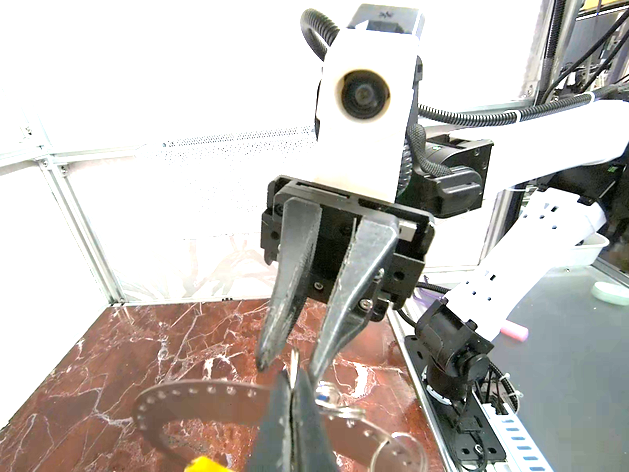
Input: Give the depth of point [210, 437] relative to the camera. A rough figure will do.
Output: around 16 inches
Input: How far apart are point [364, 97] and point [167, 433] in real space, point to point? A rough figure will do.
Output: around 20 inches
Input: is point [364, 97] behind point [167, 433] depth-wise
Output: nope
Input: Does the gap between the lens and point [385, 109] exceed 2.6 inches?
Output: yep
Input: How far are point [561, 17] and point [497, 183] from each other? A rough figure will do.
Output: around 17 inches
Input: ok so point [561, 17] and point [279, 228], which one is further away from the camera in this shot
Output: point [561, 17]
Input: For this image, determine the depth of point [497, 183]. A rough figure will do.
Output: around 11 inches
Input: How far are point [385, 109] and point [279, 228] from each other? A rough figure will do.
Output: around 4 inches
